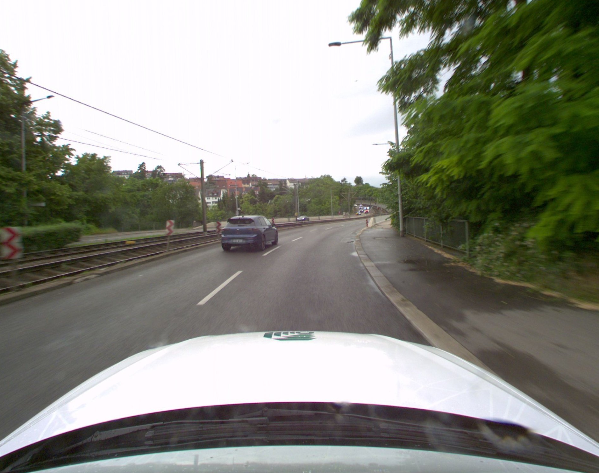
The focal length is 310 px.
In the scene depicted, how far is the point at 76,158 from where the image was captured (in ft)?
116

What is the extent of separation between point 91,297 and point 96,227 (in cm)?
2993

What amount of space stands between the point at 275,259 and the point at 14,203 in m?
25.0

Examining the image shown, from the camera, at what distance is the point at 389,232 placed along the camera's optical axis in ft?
63.2

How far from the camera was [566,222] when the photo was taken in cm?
548

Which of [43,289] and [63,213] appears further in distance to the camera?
[63,213]

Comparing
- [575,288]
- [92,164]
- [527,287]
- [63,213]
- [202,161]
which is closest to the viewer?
[575,288]

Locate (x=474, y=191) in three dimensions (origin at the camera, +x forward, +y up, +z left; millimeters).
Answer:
(8156, 1177, -4494)

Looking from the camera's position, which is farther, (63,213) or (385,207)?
(63,213)

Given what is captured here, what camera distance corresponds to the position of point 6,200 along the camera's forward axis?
72.2ft

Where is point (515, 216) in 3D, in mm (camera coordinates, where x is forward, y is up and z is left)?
(7242, 470, -4875)

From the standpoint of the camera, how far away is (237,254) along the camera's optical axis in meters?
11.5

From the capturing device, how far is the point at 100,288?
21.0 feet

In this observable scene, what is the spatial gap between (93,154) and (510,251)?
43855mm

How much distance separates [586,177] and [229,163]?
20.5 metres

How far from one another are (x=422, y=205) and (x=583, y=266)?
755 cm

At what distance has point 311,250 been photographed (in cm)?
1249

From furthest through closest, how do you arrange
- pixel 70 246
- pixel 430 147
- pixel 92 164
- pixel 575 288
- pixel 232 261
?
pixel 92 164
pixel 70 246
pixel 232 261
pixel 430 147
pixel 575 288

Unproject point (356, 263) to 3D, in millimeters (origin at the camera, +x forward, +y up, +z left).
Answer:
(9415, -762, -1666)

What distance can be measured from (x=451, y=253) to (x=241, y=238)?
7.05 m

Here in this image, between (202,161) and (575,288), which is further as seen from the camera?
(202,161)

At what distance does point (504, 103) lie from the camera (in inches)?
148

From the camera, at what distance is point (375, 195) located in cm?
1955
